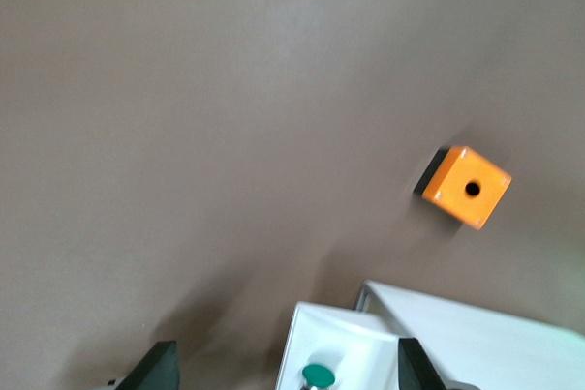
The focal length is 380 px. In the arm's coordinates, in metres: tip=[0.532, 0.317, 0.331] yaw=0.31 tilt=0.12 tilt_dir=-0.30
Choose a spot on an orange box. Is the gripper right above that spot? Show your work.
Orange box: pixel (461, 183)
Going straight down, the gripper lands at: (276, 210)
Offset right in the picture ≈ 0.222 m
Offset up in the picture ≈ 0.034 m
Picture right, in the arm's axes = (cos(yaw), sin(yaw)) = (cos(0.31), sin(0.31)) = (0.952, 0.305)
Picture up, in the arm's axes = (-sin(yaw), cos(yaw)) = (-0.305, 0.952)
Move = offset right · picture right + offset up · picture up = 0.222 · (0.952, 0.305) + 0.034 · (-0.305, 0.952) = (0.201, 0.100) m
Target = tip + move = (0.532, 0.317) + (0.201, 0.100) = (0.733, 0.417) m
Distance to move = √(0.201² + 0.100²) = 0.225 m
Lined up (within 0.02 m)? 0.225 ≥ 0.02, so no
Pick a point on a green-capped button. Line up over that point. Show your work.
Green-capped button: pixel (325, 379)
Going straight down, the gripper lands at: (276, 210)
Offset right in the picture ≈ 0.046 m
Offset up in the picture ≈ -0.168 m
Picture right, in the arm's axes = (cos(yaw), sin(yaw)) = (cos(0.31), sin(0.31)) = (0.952, 0.305)
Picture up, in the arm's axes = (-sin(yaw), cos(yaw)) = (-0.305, 0.952)
Move = offset right · picture right + offset up · picture up = 0.046 · (0.952, 0.305) + (-0.168) · (-0.305, 0.952) = (0.095, -0.146) m
Target = tip + move = (0.532, 0.317) + (0.095, -0.146) = (0.627, 0.171) m
Distance to move = √(0.095² + (-0.146)²) = 0.174 m
Lined up before moving (within 0.02 m)? 0.174 ≥ 0.02, so no
